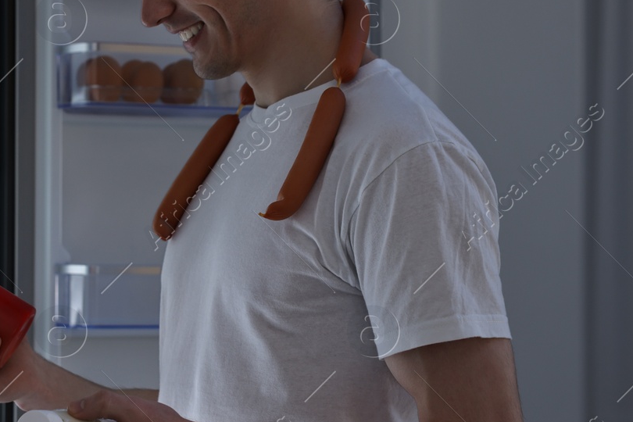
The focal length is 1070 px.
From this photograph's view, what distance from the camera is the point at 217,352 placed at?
1191 millimetres

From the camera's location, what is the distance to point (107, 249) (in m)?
2.18

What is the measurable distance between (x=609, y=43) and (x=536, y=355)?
0.85 metres

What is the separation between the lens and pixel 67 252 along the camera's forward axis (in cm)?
213

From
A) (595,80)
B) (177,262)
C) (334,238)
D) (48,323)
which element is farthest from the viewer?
(595,80)

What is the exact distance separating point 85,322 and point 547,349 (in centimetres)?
139

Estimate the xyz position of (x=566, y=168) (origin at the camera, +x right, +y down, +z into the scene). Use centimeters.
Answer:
(66, -11, 293)

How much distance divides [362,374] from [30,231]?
1.08 m

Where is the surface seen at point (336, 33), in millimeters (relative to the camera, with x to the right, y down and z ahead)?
(24, -214, 1303)

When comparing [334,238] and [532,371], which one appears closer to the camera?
[334,238]

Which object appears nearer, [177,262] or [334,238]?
[334,238]

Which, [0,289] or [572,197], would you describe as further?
[572,197]

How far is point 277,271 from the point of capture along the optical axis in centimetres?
115

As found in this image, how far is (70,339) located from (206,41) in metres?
1.00

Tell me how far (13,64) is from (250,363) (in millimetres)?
1107

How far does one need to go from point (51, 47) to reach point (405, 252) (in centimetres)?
122

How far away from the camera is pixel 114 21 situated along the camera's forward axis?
7.21 ft

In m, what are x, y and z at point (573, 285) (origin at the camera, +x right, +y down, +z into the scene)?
(0.68, 0.20, 2.92)

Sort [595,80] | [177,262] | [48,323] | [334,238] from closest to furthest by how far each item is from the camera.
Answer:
1. [334,238]
2. [177,262]
3. [48,323]
4. [595,80]

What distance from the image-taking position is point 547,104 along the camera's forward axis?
2970 mm

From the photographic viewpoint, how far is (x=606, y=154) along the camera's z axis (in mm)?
2837

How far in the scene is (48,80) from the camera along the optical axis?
203 centimetres

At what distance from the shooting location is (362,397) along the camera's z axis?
3.72 feet
